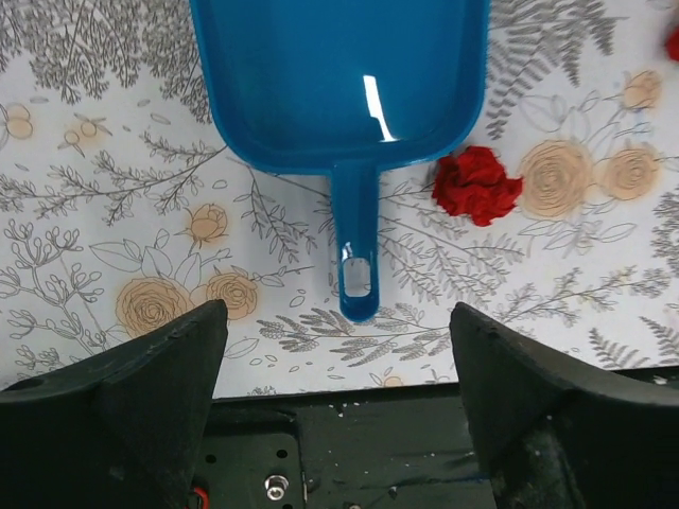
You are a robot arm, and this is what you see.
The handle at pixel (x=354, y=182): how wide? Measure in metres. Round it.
0.02 m
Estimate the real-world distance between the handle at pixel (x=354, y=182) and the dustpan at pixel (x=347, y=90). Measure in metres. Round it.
0.04 m
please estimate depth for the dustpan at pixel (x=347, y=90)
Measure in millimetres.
186 mm
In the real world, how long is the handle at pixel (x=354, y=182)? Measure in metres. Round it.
0.08 m
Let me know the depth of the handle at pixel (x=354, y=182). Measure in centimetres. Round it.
18 cm
